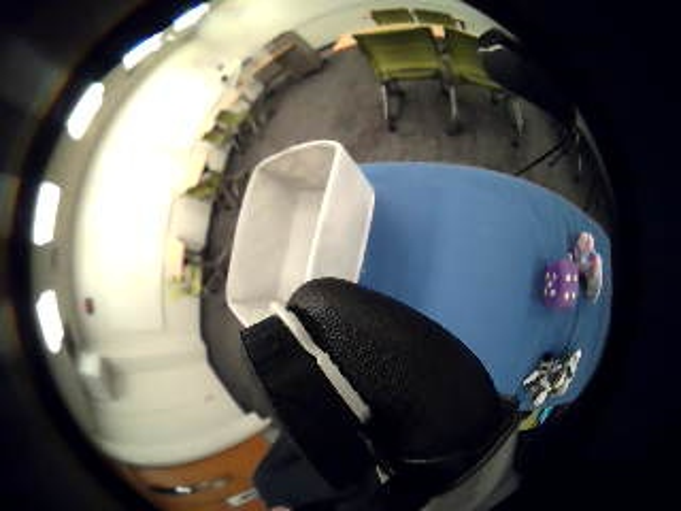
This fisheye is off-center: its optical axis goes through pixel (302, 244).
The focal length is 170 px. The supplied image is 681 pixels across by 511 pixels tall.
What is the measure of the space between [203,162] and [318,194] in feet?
5.361

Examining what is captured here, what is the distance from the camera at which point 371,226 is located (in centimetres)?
32.6

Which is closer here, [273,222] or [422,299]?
[422,299]

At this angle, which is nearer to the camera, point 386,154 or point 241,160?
point 386,154

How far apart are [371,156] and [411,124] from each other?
0.417 m

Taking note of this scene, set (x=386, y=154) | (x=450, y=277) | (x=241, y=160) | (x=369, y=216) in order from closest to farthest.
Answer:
(x=450, y=277), (x=369, y=216), (x=386, y=154), (x=241, y=160)

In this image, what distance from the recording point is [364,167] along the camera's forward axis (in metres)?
0.347

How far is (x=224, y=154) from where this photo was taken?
2.221m

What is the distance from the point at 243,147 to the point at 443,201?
266.5 cm

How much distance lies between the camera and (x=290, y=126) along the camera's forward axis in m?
1.658

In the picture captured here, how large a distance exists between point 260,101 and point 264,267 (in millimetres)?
3175

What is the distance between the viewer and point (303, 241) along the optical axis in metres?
0.417

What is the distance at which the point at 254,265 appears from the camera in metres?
0.397

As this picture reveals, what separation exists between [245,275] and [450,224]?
0.446m

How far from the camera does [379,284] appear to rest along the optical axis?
301 mm

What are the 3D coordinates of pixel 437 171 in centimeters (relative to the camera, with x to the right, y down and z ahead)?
(26.4, -14.4, 24.8)

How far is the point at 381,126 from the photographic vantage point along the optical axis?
1024 millimetres

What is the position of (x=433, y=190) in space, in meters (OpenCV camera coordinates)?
(0.248, -0.104, 0.254)

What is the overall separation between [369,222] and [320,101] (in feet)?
6.378

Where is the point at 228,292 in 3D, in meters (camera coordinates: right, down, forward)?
(-0.177, 0.115, 0.365)

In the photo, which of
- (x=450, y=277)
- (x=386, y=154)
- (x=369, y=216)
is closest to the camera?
(x=450, y=277)

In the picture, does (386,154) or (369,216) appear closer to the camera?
(369,216)

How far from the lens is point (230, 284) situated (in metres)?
0.367
